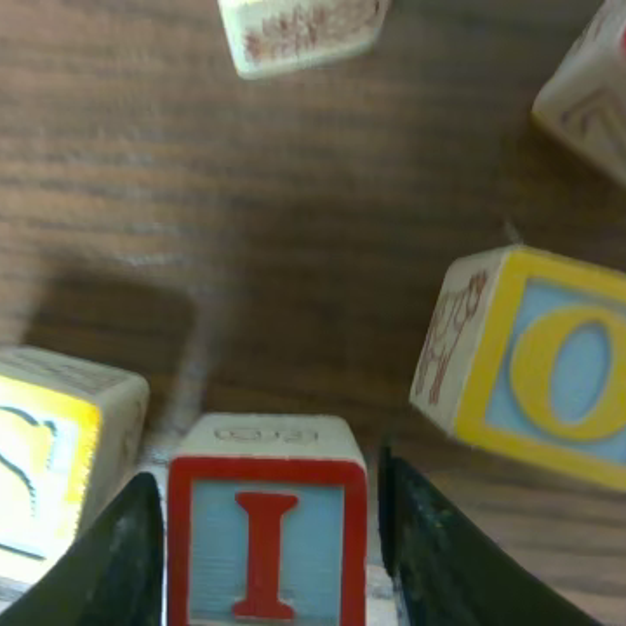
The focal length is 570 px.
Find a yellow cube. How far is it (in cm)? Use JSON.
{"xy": [559, 350], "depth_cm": 8.1}
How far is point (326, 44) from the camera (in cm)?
10.6
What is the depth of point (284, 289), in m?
0.114
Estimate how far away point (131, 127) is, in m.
0.115
